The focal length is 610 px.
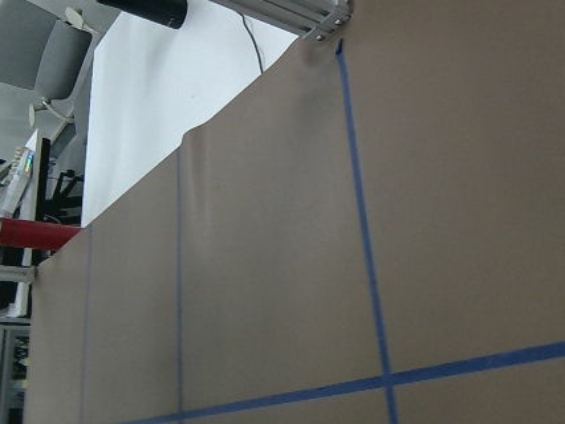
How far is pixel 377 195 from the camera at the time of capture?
0.63 m

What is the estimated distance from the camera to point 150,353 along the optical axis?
0.98 m

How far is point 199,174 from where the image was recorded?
2.964 feet

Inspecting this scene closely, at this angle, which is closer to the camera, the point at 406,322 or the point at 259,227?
the point at 406,322

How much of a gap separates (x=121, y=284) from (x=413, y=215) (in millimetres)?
671

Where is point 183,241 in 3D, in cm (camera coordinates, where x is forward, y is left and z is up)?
(93.5, 14.8, -4.4)

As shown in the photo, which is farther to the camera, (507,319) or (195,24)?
(195,24)

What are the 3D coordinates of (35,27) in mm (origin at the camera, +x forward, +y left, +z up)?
(3016, 1215, 911)

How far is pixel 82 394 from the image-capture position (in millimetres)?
1193

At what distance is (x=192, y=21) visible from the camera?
1203mm

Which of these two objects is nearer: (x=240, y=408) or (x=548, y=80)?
(x=548, y=80)

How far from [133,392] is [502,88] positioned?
0.77m

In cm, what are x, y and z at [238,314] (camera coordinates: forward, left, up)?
(79.0, 5.6, -12.9)

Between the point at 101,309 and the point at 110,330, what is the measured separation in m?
0.07

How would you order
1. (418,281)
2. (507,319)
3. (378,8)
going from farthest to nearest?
(378,8) > (418,281) > (507,319)

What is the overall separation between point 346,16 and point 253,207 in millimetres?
265

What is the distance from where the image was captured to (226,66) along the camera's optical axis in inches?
42.27

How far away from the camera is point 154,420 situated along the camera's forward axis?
944mm

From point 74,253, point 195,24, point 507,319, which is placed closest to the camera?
point 507,319

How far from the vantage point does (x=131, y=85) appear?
1.53m

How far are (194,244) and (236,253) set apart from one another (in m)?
0.12

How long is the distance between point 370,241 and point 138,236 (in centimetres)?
54.0

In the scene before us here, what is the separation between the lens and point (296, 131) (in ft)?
2.41
